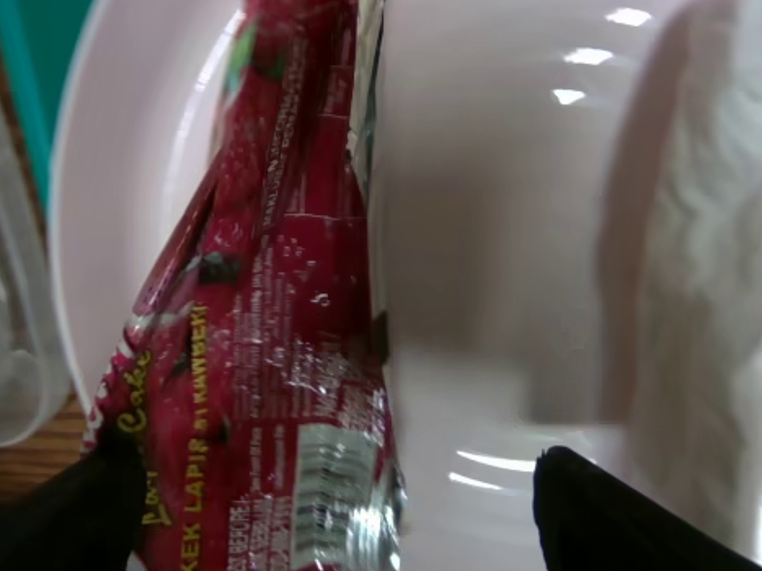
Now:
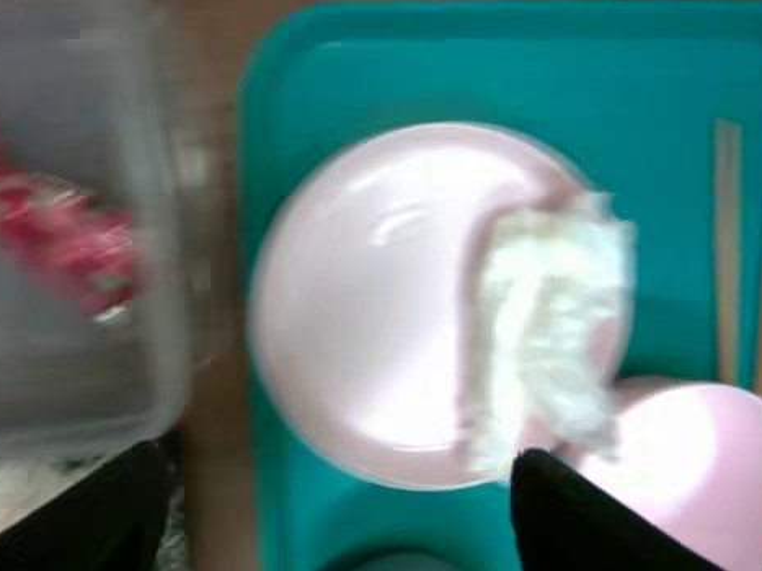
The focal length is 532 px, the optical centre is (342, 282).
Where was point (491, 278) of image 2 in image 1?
[708, 200]
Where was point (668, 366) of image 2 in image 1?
out of view
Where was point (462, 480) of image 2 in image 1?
out of view
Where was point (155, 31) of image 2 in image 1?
out of view
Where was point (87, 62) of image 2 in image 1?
out of view
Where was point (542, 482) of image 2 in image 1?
on the gripper
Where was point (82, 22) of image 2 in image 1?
out of view
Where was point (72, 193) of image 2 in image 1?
out of view
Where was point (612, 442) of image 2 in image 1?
out of view
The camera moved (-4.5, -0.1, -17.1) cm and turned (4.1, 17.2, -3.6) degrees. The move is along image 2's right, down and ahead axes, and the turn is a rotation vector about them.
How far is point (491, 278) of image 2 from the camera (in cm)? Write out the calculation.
Match in image 1: (708, 200)
Lens distortion: small
Without the rotation = (708, 200) rotated by (-4.1, -17.2, 3.6) degrees = (509, 263)
Shift in x = 509 − 491 = 18 px
Pixels from centre = 509 − 342 = 167 px
Depth = (focal length × move right − pixels from centre × move ahead) ÷ shift = (532 × (-4.5) − 167 × (-17.1)) ÷ 18 = (-2394 − (-2855.7)) ÷ 18 = 461.7 ÷ 18 = 25.6 cm
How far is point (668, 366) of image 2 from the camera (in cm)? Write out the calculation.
Match in image 1: out of view, so can't triangulate
Depth ≈ 29.5 cm
